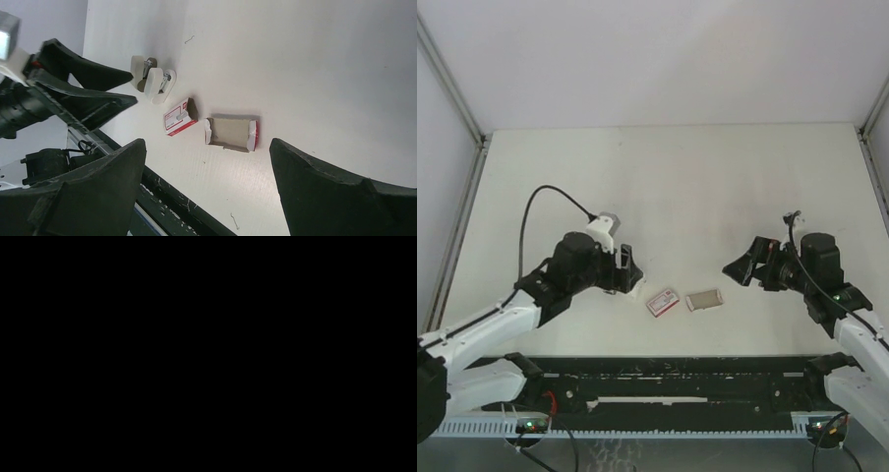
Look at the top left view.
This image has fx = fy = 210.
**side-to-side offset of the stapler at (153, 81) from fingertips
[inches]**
3.6in to the left

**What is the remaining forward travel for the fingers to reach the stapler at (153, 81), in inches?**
around 7.5in

